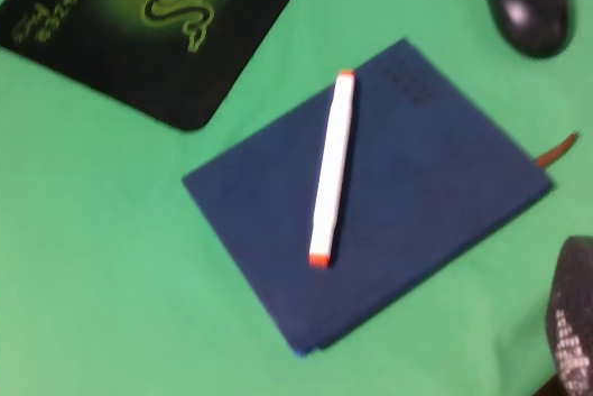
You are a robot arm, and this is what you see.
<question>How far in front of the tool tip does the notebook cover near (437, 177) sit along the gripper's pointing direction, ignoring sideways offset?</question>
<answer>Approximately 32.5 centimeters.</answer>
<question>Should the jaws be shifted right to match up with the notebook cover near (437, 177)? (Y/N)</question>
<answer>Y.</answer>
